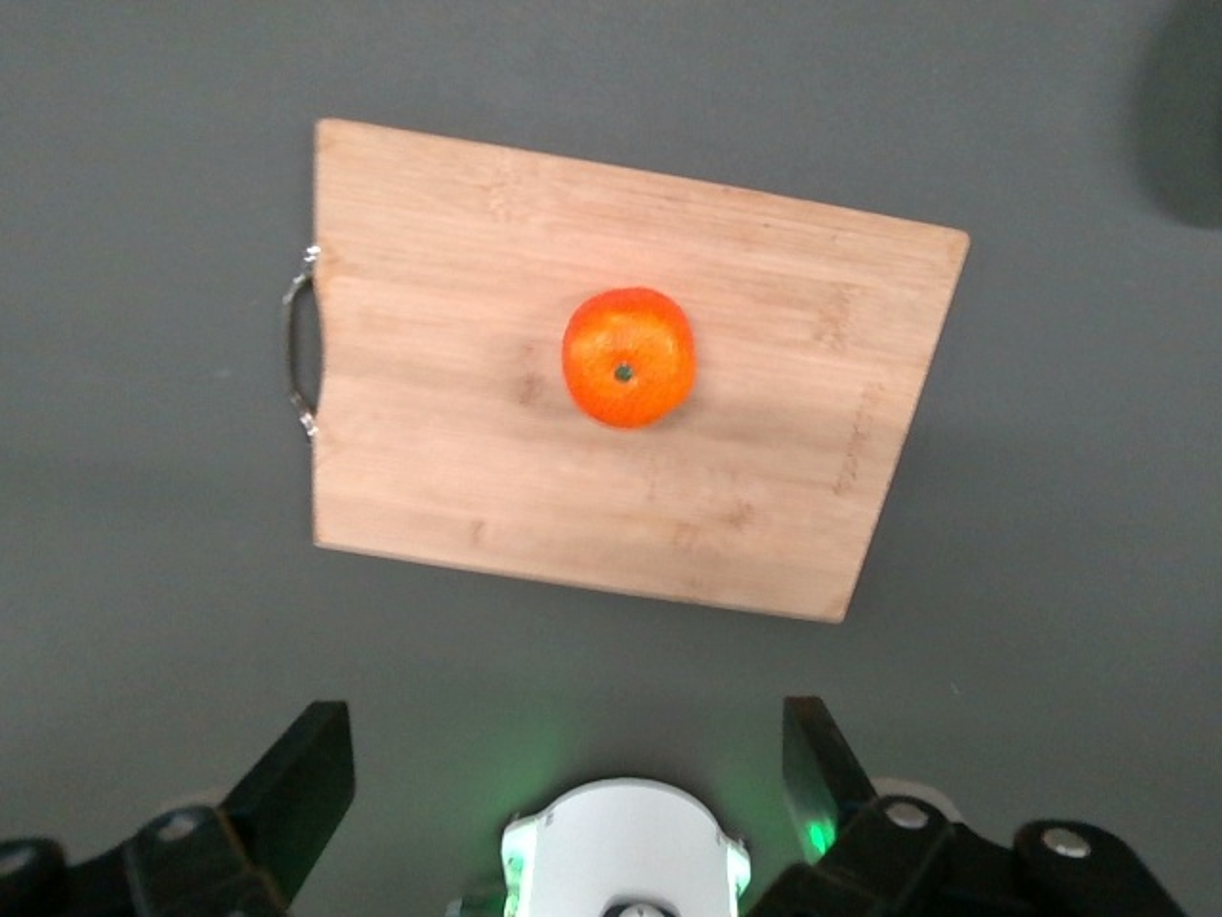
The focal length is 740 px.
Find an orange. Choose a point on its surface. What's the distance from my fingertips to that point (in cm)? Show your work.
Where the fingertips would meet: at (570, 746), depth ≈ 16.4 cm
Orange: at (631, 348), depth ≈ 34.2 cm
Ahead = object depth - fingertip depth = 34.2 - 16.4 = 17.8 cm
Right of the fingertips ≈ 1.7 cm
Down from the fingertips ≈ -11.7 cm
Distance = sqrt(ahead^2 + right^2 + down^2) = sqrt(17.8^2 + 1.7^2 + (-11.7)^2) = 21.4 cm
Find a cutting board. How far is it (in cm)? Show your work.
Position in the image: (455, 453)
Edges: (323, 331), (907, 427)
Apparent span = sqrt((907 - 323)^2 + (427 - 331)^2) = 592 px
Physical span ≈ 32.5 cm
Depth = focal length * physical span / apparent span = 740 * 32.5 / 592 = 40.6 cm
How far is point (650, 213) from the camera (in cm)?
37.1
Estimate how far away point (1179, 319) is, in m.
0.403
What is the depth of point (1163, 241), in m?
0.387
